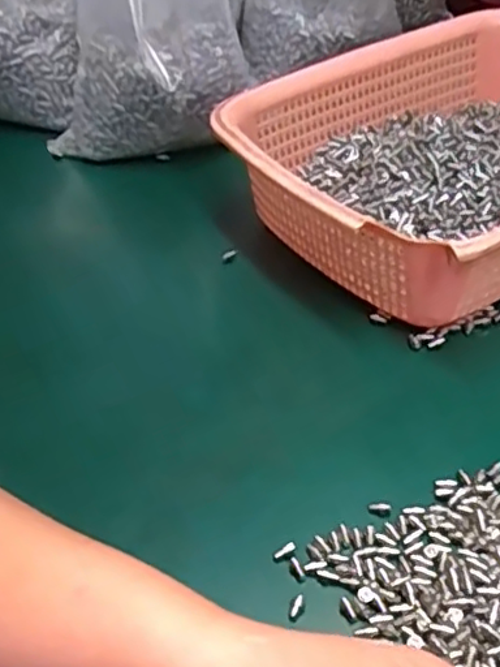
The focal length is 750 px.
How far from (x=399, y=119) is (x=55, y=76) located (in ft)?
0.865

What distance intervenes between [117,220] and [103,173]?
0.148 ft

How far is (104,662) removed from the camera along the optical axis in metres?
0.222

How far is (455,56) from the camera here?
590 mm

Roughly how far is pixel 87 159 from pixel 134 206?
0.163 ft

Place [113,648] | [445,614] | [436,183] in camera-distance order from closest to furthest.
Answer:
[113,648], [445,614], [436,183]

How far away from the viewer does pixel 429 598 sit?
0.292 meters

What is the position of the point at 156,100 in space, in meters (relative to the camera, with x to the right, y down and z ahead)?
(-0.063, -0.154, 0.549)

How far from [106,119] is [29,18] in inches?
4.04

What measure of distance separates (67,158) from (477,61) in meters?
0.321

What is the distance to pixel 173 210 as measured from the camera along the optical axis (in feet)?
2.034

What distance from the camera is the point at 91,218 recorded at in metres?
0.657

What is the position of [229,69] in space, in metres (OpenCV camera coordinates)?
(-0.013, -0.181, 0.570)

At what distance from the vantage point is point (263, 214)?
505 mm

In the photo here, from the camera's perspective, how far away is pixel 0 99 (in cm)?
63.4

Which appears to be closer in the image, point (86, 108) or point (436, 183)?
point (436, 183)

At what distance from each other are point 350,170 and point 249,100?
79mm

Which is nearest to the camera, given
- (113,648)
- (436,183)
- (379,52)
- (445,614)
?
(113,648)

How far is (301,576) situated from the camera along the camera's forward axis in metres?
0.311

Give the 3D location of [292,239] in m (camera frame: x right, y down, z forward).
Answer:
(0.027, -0.055, 0.480)

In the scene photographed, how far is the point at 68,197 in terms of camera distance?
64.9 centimetres

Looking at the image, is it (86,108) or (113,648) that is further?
(86,108)
